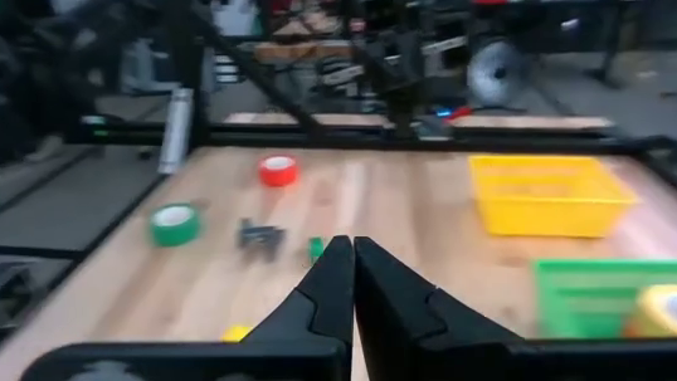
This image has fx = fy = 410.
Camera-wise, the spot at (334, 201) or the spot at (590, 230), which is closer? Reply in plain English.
That's the spot at (590, 230).
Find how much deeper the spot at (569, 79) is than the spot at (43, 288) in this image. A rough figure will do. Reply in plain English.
3634 millimetres more distance.
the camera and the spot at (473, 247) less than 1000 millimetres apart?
Yes.
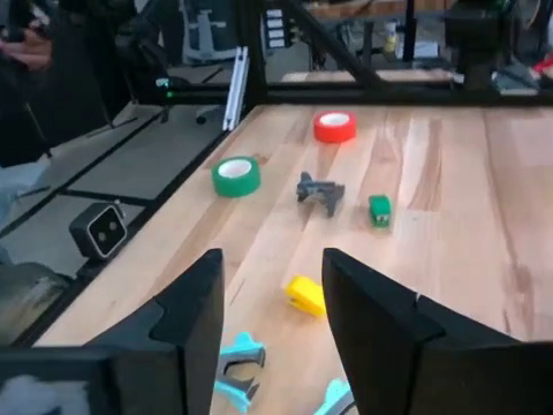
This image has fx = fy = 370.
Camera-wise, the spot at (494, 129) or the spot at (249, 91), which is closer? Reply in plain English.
That's the spot at (494, 129).
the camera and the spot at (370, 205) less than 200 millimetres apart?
No.
